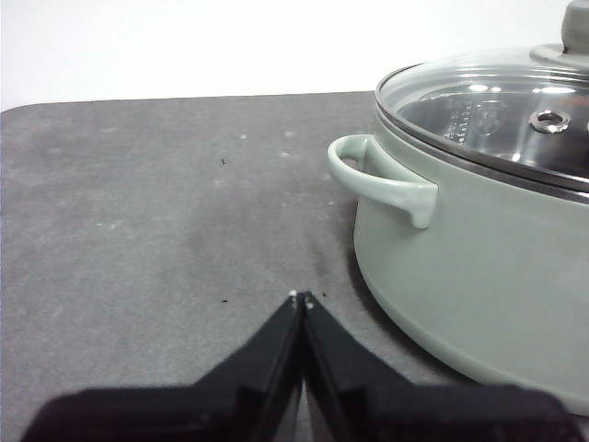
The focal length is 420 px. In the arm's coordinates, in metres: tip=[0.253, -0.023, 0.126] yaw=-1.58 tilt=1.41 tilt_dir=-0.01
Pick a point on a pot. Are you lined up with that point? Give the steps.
Pot: pixel (478, 250)
Spot straight below the gripper: below the image
Error right in the image ≈ 0.079 m
Error up in the image ≈ 0.054 m
Image right, in the arm's axes = (cos(yaw), sin(yaw)) = (cos(-1.58), sin(-1.58)) = (-0.009, -1.000)
Image up, in the arm's axes = (-sin(yaw), cos(yaw)) = (1.000, -0.009)
Move = error right × image right + error up × image up = 0.079 × (-0.009, -1.000) + 0.054 × (1.000, -0.009) = (0.053, -0.079) m
New position = tip + move = (0.253, -0.023) + (0.053, -0.079) = (0.306, -0.102) m
Distance to move = √(0.053² + (-0.079)²) = 0.095 m
Lined up (within 0.02 m)? 0.095 ≥ 0.02, so no
